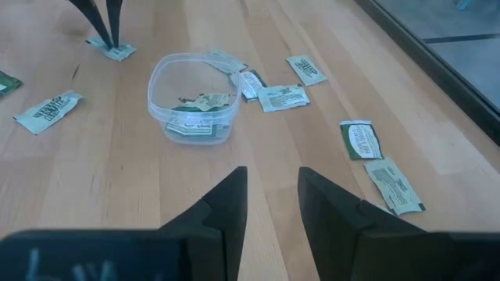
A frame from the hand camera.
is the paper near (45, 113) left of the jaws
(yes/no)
yes
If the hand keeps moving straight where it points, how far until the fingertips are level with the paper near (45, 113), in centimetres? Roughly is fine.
approximately 16 centimetres
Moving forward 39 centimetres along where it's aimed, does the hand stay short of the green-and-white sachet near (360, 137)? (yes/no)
no
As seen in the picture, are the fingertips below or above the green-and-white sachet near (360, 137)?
below
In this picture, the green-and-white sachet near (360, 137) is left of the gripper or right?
right
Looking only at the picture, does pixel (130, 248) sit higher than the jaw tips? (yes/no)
no
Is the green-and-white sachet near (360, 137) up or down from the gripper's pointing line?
down
